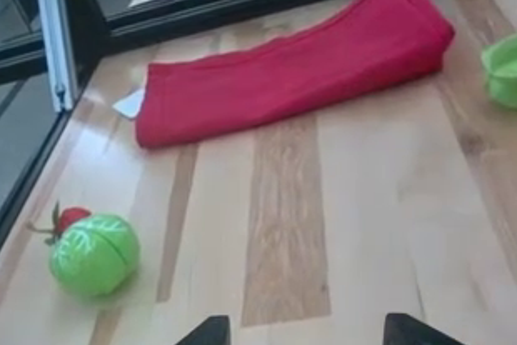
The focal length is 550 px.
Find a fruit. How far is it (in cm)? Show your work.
Location: (94, 262)
Edge pixels: (63, 287), (127, 223)
Span in the image = sqrt((127 - 63)^2 + (287 - 223)^2) = 91 px
True span: about 4.9 cm
Depth = focal length * true span / span in the image = 550 * 4.9 / 91 = 29.6 cm
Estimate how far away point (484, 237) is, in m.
0.277
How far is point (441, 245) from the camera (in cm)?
28.1
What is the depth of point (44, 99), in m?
0.554
